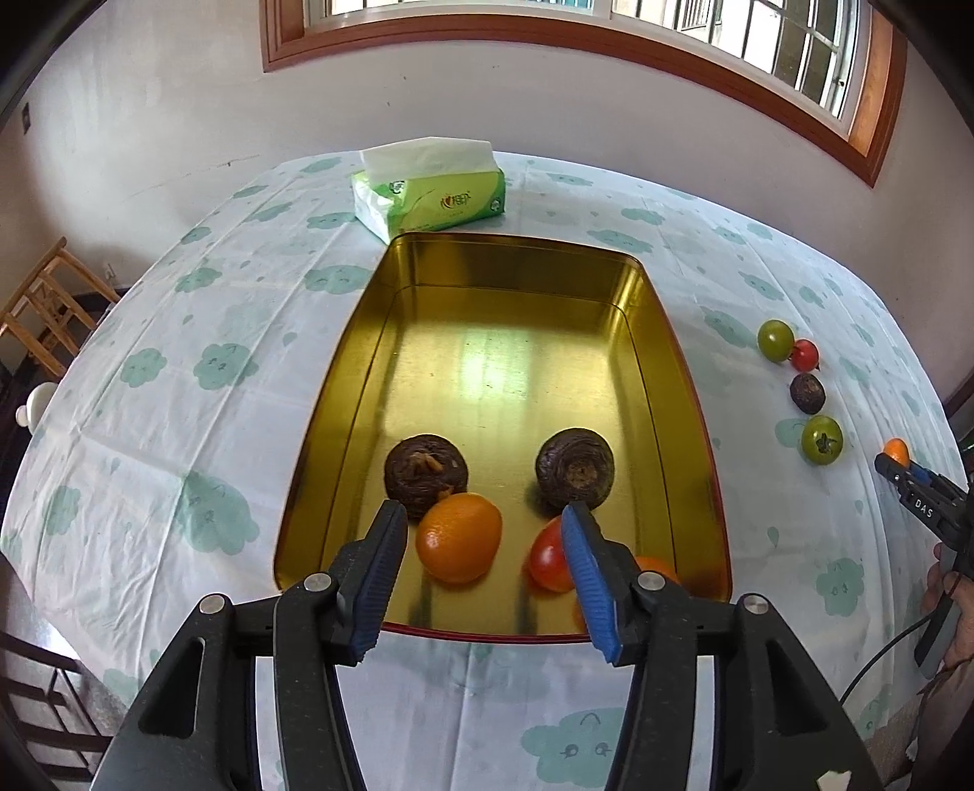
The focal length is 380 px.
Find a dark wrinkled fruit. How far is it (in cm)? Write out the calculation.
Position in the image: (424, 468)
Endpoints: (387, 495), (458, 450)
Apparent size = √((458 - 387)² + (495 - 450)²) = 84 px
True size ≈ 3.9 cm
Depth = focal length × true size / apparent size = 380 × 3.9 / 84 = 17.6 cm
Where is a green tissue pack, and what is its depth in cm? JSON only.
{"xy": [431, 182], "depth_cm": 28.9}
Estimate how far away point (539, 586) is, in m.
0.159
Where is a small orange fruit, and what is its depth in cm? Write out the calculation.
Position in the image: (458, 536)
Endpoints: (420, 522), (496, 552)
Apparent size = √((496 - 420)² + (552 - 522)²) = 82 px
True size ≈ 3.3 cm
Depth = focal length × true size / apparent size = 380 × 3.3 / 82 = 15.3 cm
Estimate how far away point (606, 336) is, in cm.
25.5
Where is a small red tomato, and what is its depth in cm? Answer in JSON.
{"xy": [546, 561], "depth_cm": 14.4}
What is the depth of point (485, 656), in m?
0.140
